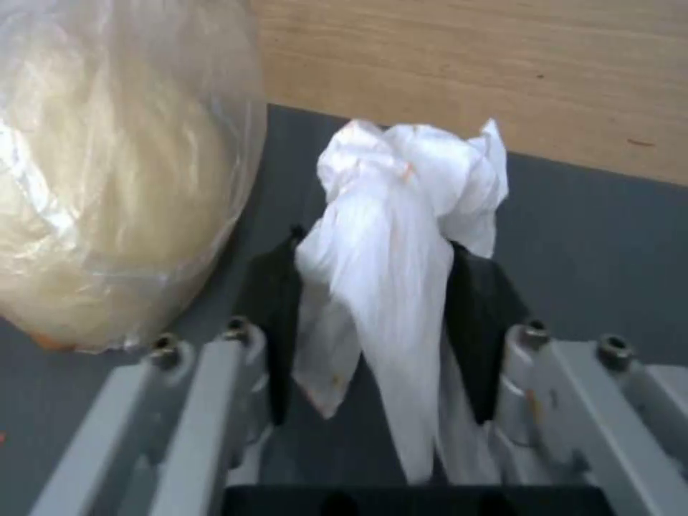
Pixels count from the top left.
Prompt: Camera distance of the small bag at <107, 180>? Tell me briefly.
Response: Its depth is about 9 centimeters.

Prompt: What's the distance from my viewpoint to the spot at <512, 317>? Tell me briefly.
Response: It's 8 centimeters away.

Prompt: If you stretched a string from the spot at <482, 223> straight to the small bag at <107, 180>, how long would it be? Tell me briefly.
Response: Roughly 11 centimeters.

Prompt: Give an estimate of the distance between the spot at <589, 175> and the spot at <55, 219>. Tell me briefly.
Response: Close to 20 centimeters.

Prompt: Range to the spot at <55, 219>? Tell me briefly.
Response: I'd say 8 centimeters.

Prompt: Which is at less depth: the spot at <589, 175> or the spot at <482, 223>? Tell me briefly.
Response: The spot at <482, 223> is nearer.

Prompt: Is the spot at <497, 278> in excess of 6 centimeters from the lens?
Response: Yes

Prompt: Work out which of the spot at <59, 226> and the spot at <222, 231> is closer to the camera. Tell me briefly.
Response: The spot at <59, 226>, I think.

